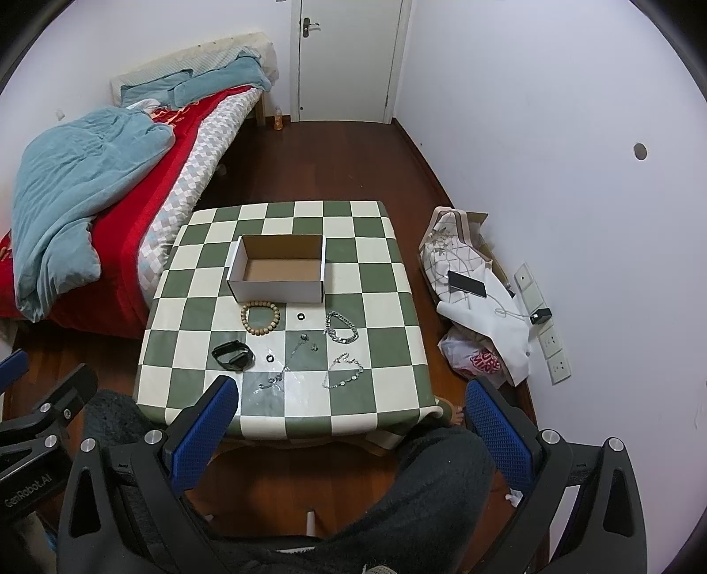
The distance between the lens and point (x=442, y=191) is 146.6 centimetres.
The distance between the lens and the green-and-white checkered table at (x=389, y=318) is 52.8 centimetres.
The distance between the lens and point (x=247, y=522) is 58.2 centimetres.
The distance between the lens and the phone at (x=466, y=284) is 90.3 centimetres.
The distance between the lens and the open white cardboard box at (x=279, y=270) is 56.6 centimetres.
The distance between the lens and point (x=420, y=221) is 139.6 centimetres.
